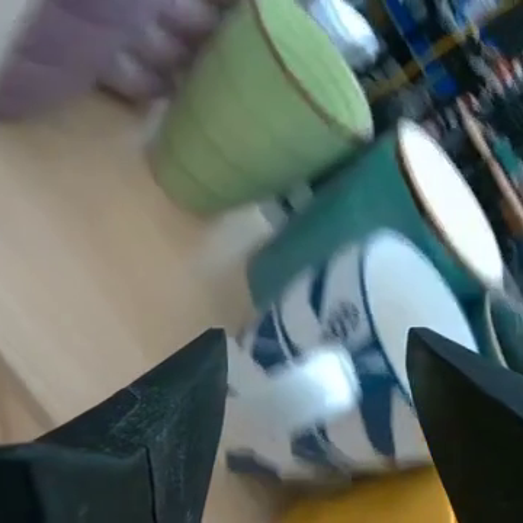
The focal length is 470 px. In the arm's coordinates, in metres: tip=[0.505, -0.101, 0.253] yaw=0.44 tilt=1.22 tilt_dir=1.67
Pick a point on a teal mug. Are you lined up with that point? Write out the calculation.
Teal mug: at (400, 189)
Spot straight below the gripper: (96, 463)
Offset right in the image ≈ 0.060 m
Offset up in the image ≈ 0.107 m
Image right, in the arm's axes = (cos(yaw), sin(yaw)) = (cos(0.44), sin(0.44)) = (0.905, 0.426)
Image up, in the arm's axes = (-sin(yaw), cos(yaw)) = (-0.426, 0.905)
Move = offset right · image right + offset up · image up = 0.060 · (0.905, 0.426) + 0.107 · (-0.426, 0.905) = (0.009, 0.122) m
New position = tip + move = (0.505, -0.101) + (0.009, 0.122) = (0.514, 0.021) m
Distance to move = √(0.009² + 0.122²) = 0.122 m
Lined up (within 0.02 m)? 0.122 ≥ 0.02, so no
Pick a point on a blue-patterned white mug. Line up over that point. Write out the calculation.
Blue-patterned white mug: at (321, 420)
Spot straight below the gripper: (96, 463)
Offset right in the image ≈ 0.041 m
Offset up in the image ≈ 0.006 m
Image right, in the arm's axes = (cos(yaw), sin(yaw)) = (cos(0.44), sin(0.44)) = (0.905, 0.426)
Image up, in the arm's axes = (-sin(yaw), cos(yaw)) = (-0.426, 0.905)
Move = offset right · image right + offset up · image up = 0.041 · (0.905, 0.426) + 0.006 · (-0.426, 0.905) = (0.035, 0.023) m
New position = tip + move = (0.505, -0.101) + (0.035, 0.023) = (0.540, -0.078) m
Distance to move = √(0.035² + 0.023²) = 0.042 m
Lined up already (within 0.02 m)? 0.042 ≥ 0.02, so no
